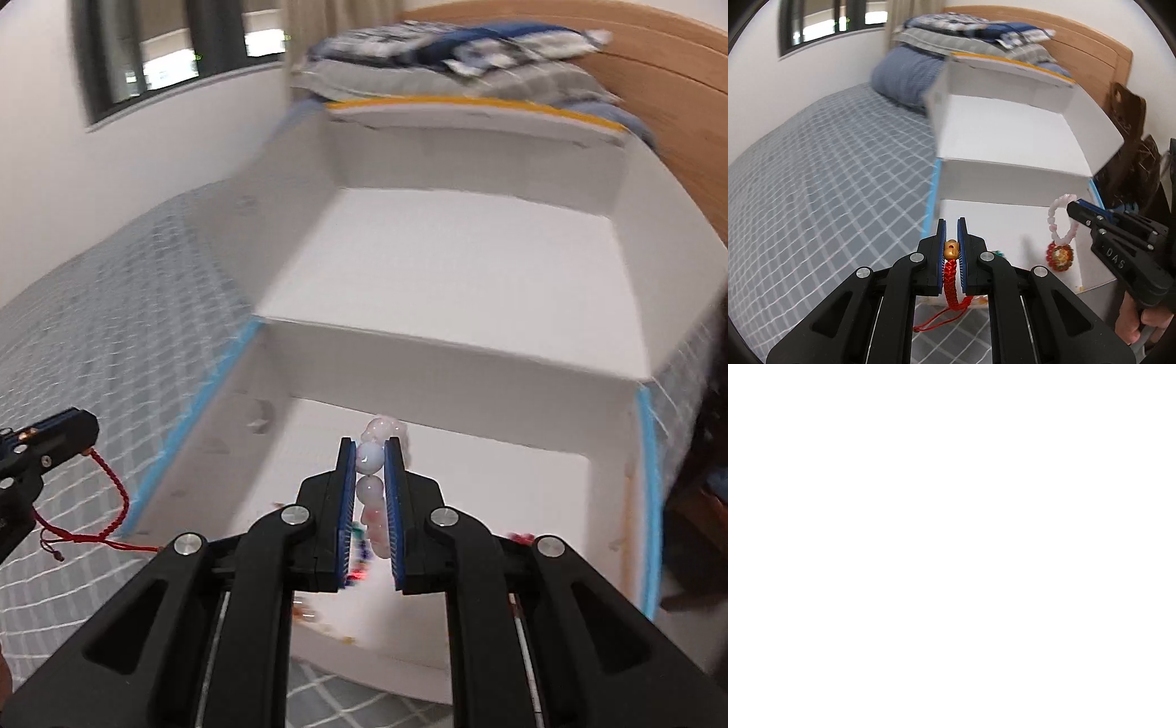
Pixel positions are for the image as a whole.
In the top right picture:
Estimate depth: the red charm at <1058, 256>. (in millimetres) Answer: Estimated at 290 mm.
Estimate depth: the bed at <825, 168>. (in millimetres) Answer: Estimated at 452 mm.
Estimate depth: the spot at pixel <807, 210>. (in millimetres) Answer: Estimated at 334 mm.
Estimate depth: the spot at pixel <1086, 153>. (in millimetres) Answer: Estimated at 309 mm.
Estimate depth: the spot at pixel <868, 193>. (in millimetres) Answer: Estimated at 390 mm.
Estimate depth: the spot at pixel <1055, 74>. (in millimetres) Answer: Estimated at 313 mm.
